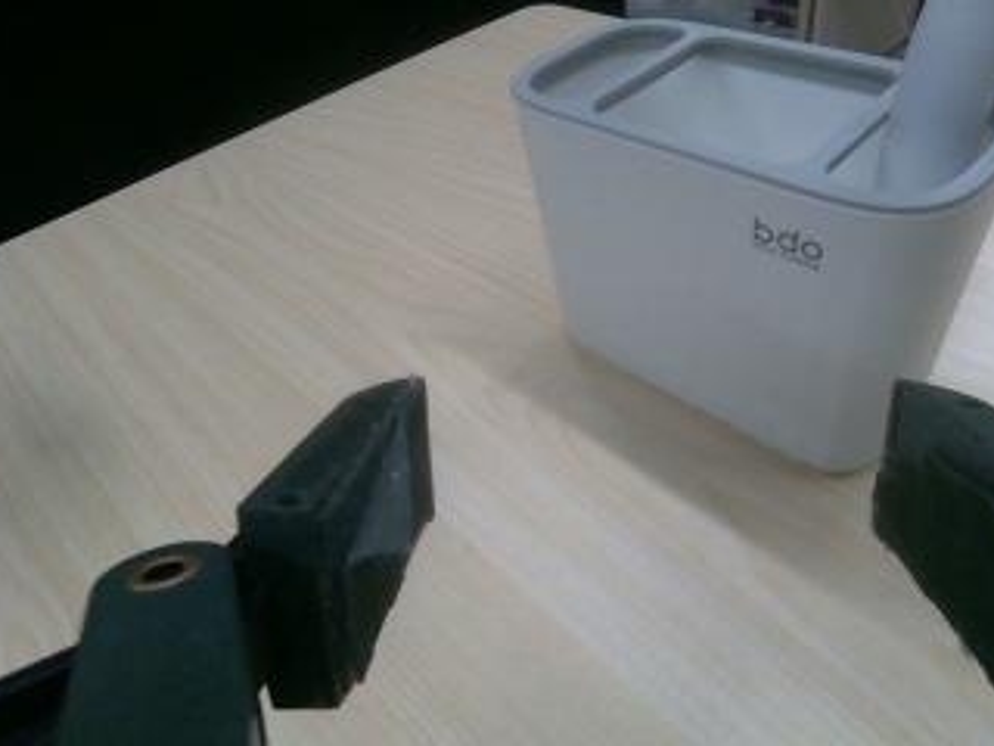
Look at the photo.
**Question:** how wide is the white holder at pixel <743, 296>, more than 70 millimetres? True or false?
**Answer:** true

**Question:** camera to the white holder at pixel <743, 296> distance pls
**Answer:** It's about 202 millimetres away.

